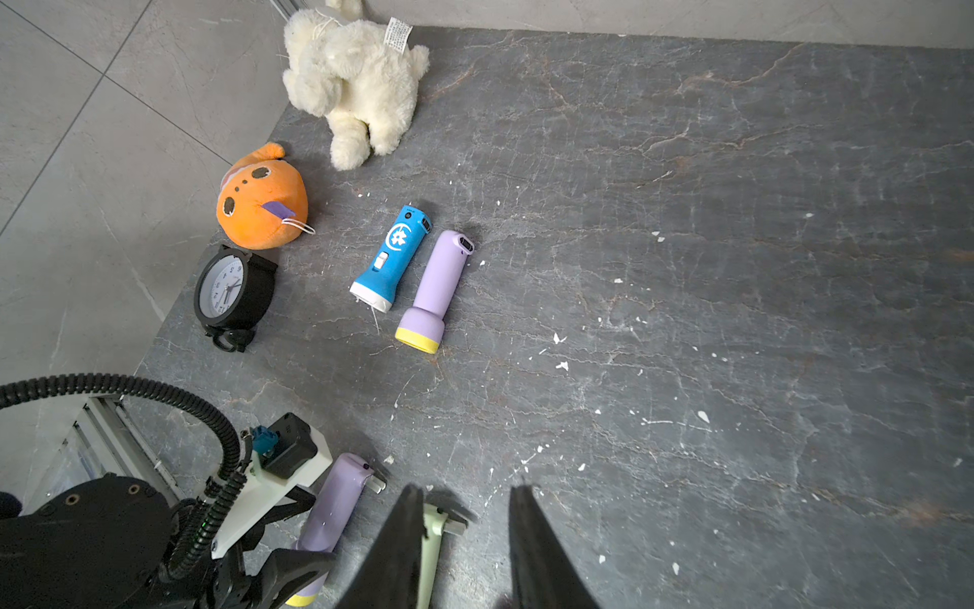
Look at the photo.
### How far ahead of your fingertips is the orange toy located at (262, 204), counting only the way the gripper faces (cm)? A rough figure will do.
around 35 centimeters

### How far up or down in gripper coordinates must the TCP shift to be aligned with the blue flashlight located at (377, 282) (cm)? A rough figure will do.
down by 5 centimeters

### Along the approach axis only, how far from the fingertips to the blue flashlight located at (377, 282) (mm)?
around 273 millimeters

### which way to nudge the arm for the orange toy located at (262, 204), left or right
left

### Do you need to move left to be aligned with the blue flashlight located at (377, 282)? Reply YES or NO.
YES

